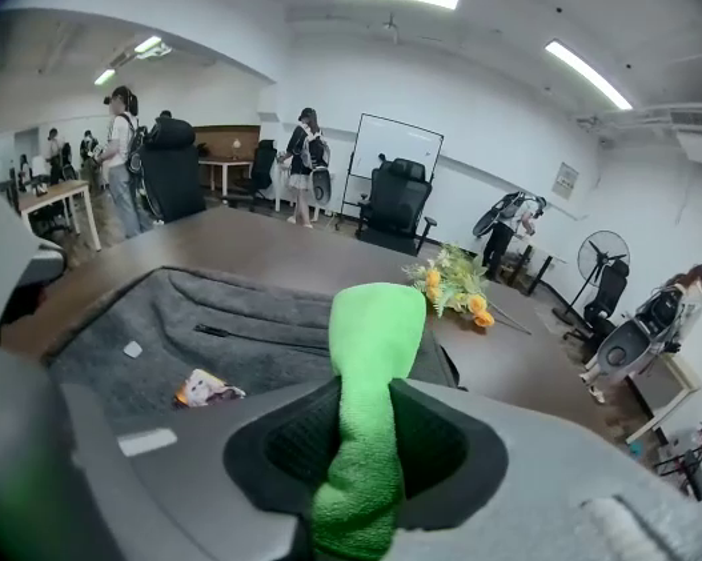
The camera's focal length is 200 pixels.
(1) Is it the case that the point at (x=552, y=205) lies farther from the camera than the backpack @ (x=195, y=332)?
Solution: yes
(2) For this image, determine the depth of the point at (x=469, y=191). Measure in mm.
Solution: 2718 mm
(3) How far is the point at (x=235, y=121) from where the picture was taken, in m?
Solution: 2.942 m
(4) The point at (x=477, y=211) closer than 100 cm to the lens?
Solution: no
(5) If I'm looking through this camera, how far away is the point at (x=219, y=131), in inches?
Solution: 121.2 in
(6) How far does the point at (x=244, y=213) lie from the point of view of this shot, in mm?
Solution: 694 mm
